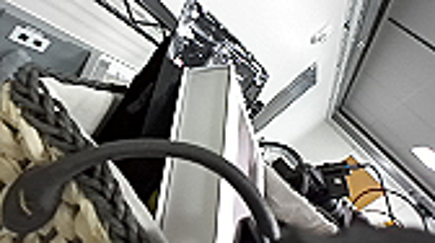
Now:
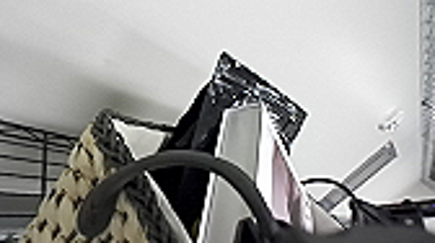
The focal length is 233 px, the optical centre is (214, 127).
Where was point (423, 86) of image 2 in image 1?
[349, 4]
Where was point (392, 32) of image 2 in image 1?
out of view
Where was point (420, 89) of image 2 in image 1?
[346, 9]
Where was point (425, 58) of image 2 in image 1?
out of view
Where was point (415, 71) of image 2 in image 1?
out of view
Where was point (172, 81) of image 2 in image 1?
out of view
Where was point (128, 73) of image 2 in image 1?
out of view
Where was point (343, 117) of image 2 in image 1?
[288, 12]
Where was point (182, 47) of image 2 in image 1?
out of view
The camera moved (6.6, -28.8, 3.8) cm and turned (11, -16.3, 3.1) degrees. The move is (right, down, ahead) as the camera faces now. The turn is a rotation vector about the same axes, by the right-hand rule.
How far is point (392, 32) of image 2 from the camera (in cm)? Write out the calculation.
Match in image 1: out of view, so can't triangulate
Estimated depth ≈ 69.3 cm
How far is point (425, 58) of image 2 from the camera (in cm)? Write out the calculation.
Match in image 1: out of view, so can't triangulate
Estimated depth ≈ 85.2 cm
